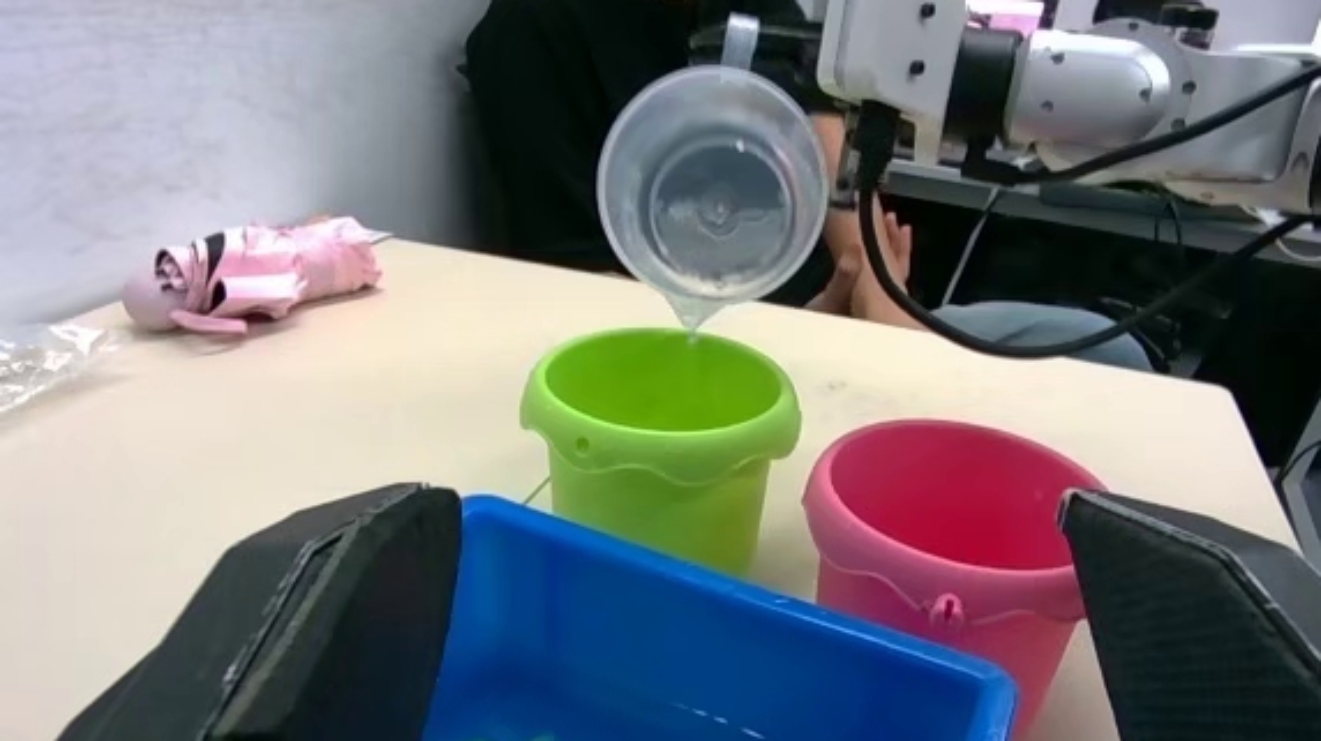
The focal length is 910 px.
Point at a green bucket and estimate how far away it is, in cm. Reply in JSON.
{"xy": [680, 483], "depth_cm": 34.1}
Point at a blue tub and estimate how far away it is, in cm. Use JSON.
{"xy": [670, 698], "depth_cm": 30.0}
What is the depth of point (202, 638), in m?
0.063
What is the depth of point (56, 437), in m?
0.492
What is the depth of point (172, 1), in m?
0.674
